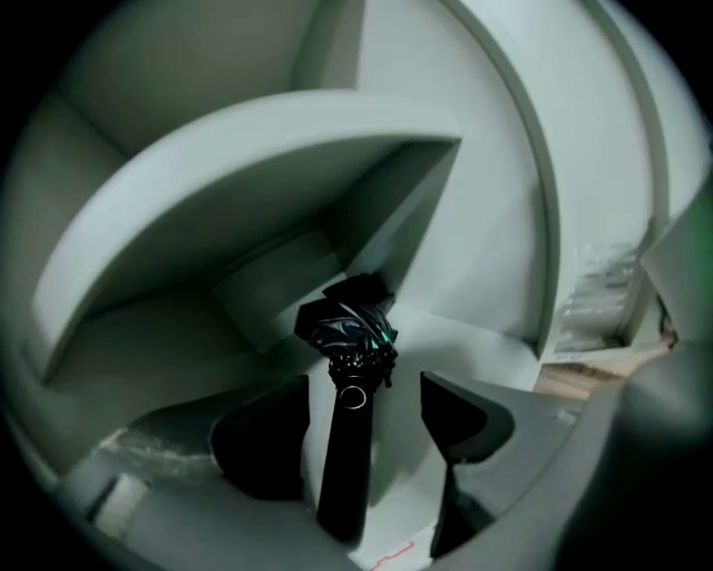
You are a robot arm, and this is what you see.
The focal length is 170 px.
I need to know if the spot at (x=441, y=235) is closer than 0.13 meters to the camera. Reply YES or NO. NO
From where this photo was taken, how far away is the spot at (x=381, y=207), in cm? It's roughly 20.4 centimeters from the lens.
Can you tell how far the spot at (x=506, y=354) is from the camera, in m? About 0.130 meters from the camera.
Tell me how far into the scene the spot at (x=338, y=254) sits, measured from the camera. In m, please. The camera is 0.384 meters from the spot at (x=338, y=254).
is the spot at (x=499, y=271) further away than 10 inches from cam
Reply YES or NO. NO
